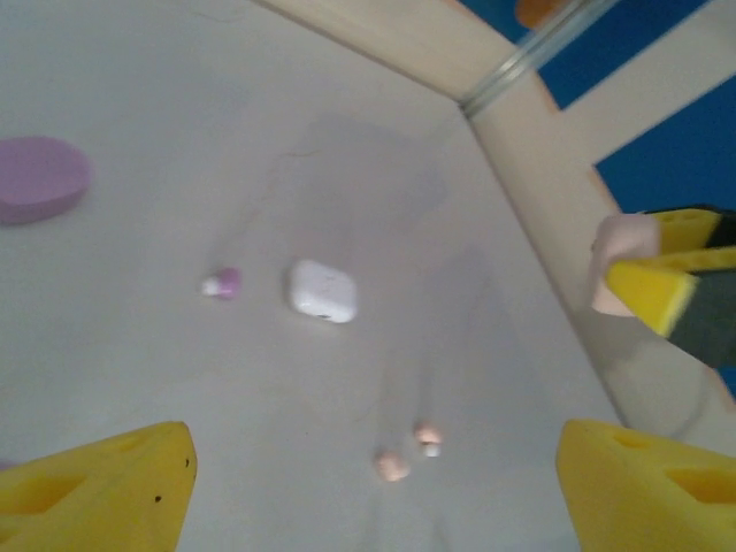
**Between the spot at [197, 117] and the spot at [177, 376], what's closest to the camera?**
spot at [177, 376]

**How much extra distance from the camera does the spot at [229, 253] have compared with the spot at [621, 491] in cm? Just the number.**
26.1

**What is the depth value of the spot at [266, 319] in cm? Just the number.**
32.5

**How much is the distance from the spot at [621, 491] to the spot at [368, 313] in cm? Just the number.**
33.1

**If you measured from the camera, would the spot at [368, 313] or the spot at [497, 335] be closer?**
spot at [368, 313]

**Between the spot at [177, 376] and the spot at [266, 319], what's the distance in cm? Just the number.**
7.7

